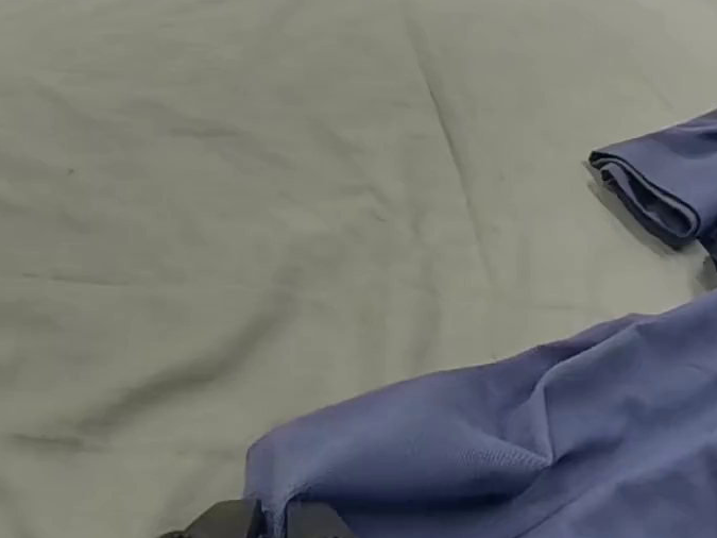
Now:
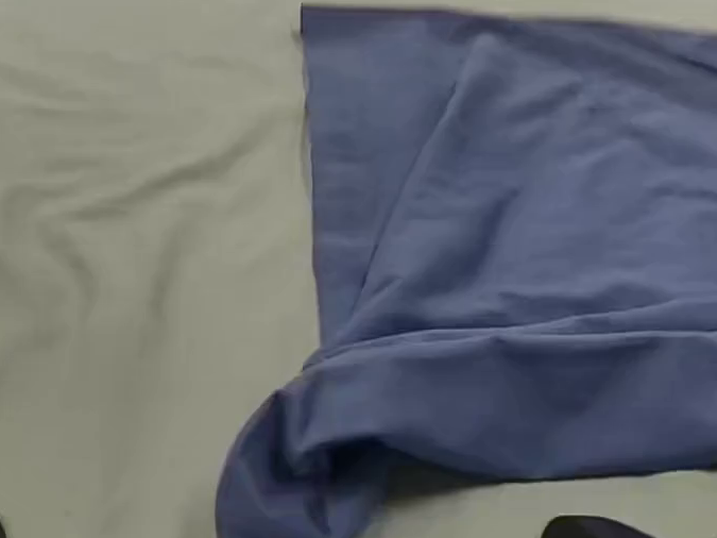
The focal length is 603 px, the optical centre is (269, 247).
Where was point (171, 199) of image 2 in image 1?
[143, 429]
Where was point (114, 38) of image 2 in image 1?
[64, 72]
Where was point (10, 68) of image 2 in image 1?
out of view
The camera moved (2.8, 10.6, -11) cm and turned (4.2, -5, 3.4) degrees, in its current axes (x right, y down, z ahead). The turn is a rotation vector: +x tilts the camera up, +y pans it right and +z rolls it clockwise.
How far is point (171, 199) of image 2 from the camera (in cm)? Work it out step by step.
Same point in image 1: (143, 429)
Lens distortion: too large to triangulate
Estimated depth: about 31.1 cm
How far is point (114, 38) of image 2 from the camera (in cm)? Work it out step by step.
Same point in image 1: (64, 72)
Lens distortion: too large to triangulate
Estimated depth: about 51.6 cm
